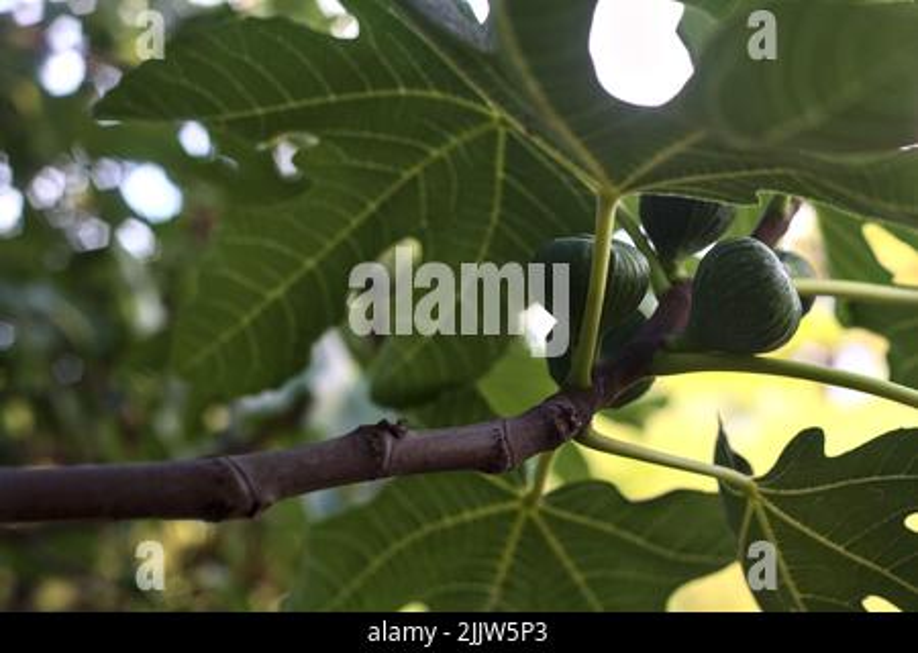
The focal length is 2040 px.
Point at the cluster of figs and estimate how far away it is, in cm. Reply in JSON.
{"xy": [719, 284], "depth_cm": 60.1}
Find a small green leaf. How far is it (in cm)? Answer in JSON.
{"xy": [513, 549], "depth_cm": 76.6}
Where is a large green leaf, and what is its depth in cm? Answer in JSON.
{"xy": [353, 194], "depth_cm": 75.2}
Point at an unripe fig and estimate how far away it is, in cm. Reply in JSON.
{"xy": [741, 300], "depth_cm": 59.0}
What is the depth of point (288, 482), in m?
0.515
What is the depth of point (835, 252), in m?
0.781
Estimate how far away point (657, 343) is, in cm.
60.9
